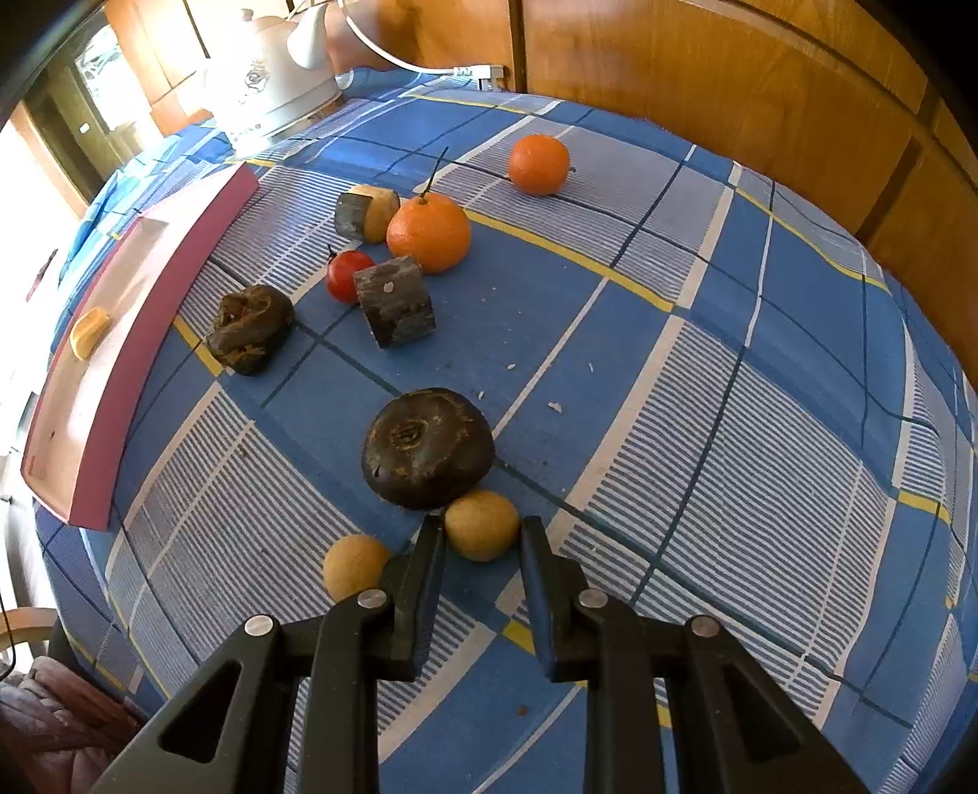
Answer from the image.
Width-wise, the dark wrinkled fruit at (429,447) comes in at 4.4 centimetres.
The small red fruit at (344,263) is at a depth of 15.3 centimetres.
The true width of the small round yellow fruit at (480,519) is 2.3 centimetres.
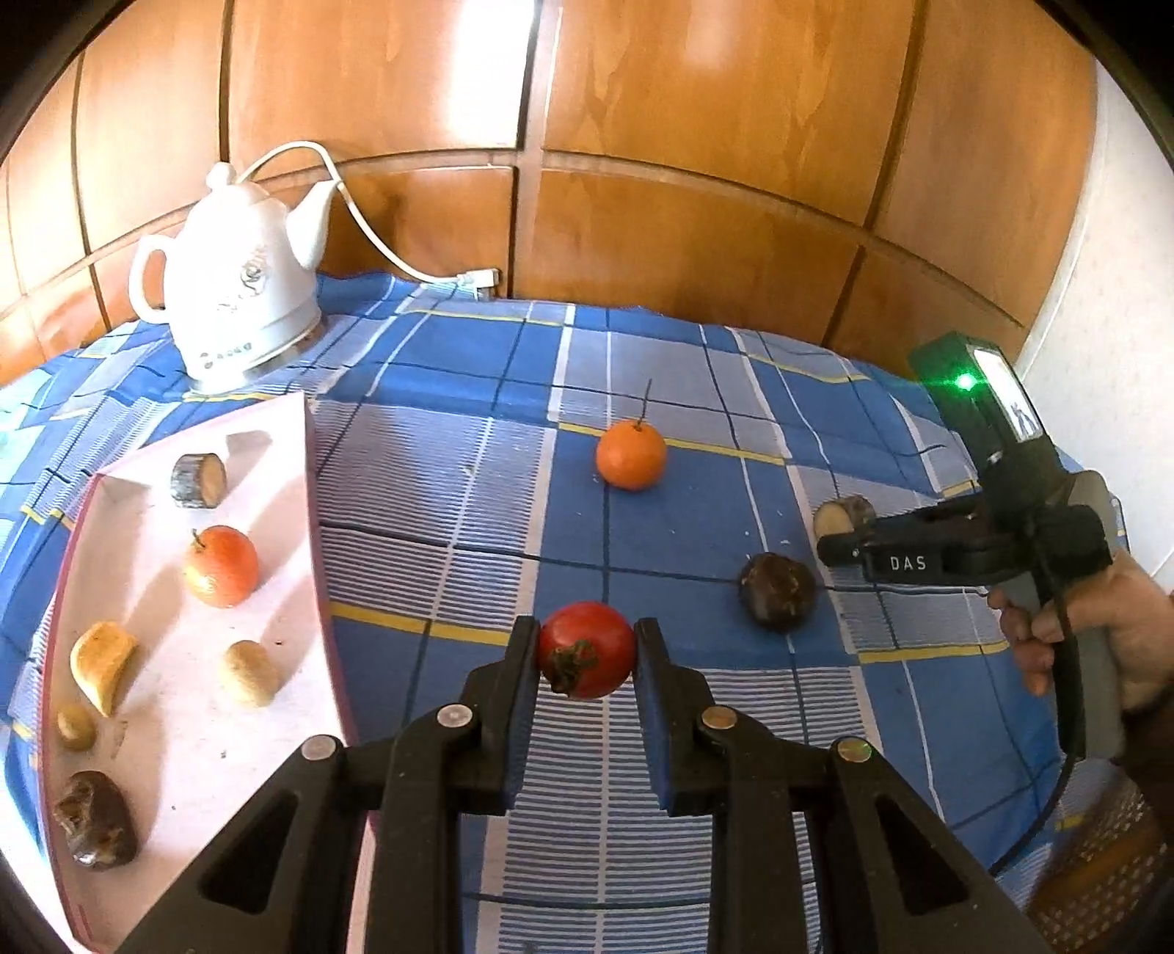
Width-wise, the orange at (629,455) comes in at 4.0 centimetres.
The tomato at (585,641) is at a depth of 10.7 centimetres.
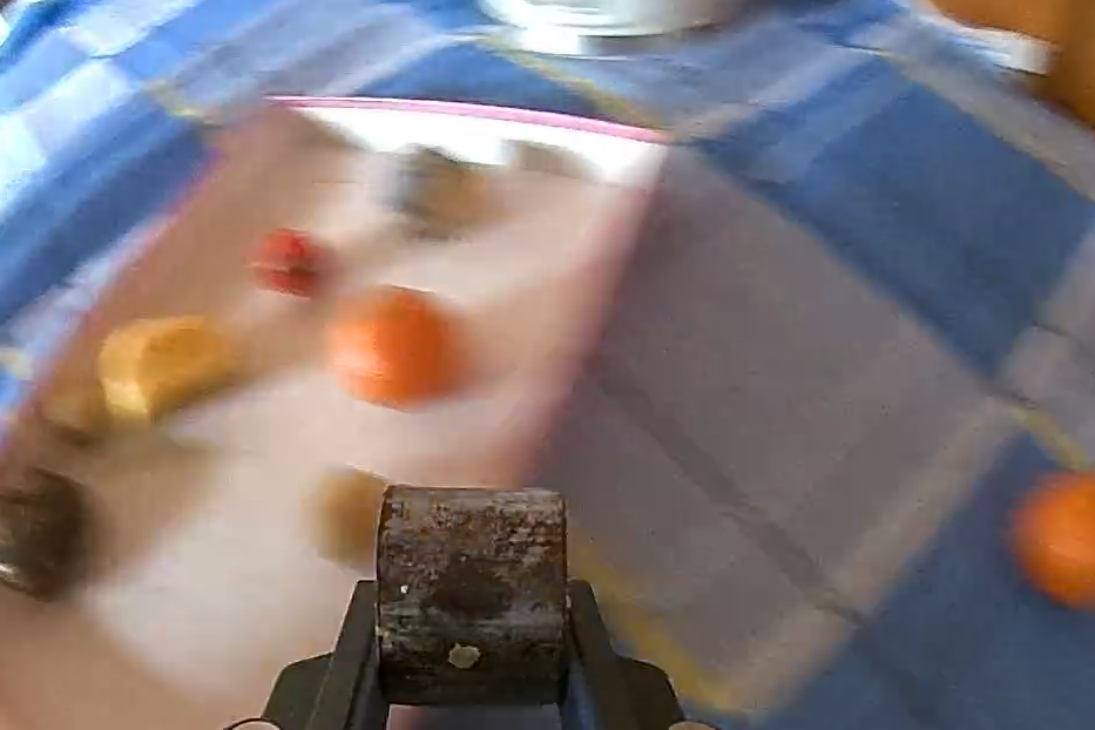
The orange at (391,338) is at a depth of 22.6 centimetres.
